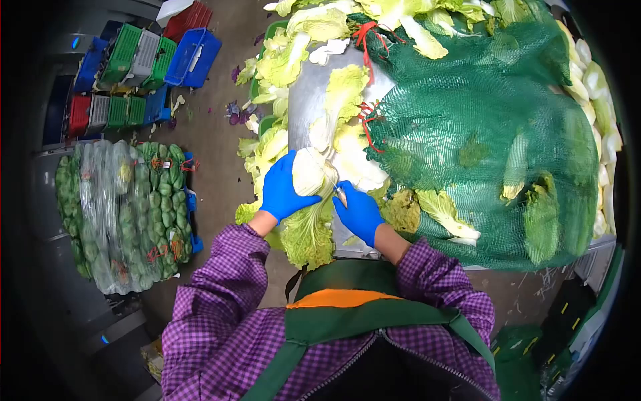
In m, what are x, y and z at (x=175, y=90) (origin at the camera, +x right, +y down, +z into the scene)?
(-1.574, -1.191, 1.624)

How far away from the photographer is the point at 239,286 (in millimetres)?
368

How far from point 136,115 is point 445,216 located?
2.879 m

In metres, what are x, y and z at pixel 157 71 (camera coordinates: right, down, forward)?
(-1.573, -1.238, 1.234)

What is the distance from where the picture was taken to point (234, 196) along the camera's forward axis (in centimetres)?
156.5

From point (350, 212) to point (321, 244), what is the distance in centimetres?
16.6

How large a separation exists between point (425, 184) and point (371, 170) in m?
0.134

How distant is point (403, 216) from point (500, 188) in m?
0.275

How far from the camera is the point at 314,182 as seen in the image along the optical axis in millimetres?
432

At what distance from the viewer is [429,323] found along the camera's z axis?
0.563 ft

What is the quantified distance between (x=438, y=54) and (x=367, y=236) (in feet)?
1.518

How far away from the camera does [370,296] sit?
23.6 centimetres

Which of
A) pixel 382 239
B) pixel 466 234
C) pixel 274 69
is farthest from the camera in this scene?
pixel 274 69

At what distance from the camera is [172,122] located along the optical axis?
1.688 meters

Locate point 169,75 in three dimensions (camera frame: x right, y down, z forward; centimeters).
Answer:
(-137.5, -113.6, 126.6)

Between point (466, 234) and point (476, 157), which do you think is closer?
point (476, 157)

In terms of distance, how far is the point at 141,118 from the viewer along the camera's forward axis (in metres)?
1.638

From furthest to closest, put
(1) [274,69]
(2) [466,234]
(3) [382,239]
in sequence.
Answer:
(1) [274,69] → (2) [466,234] → (3) [382,239]

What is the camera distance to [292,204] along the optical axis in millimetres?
430

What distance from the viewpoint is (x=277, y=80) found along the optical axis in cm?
49.8

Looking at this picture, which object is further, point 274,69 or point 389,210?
point 274,69

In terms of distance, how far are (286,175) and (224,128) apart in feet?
4.488
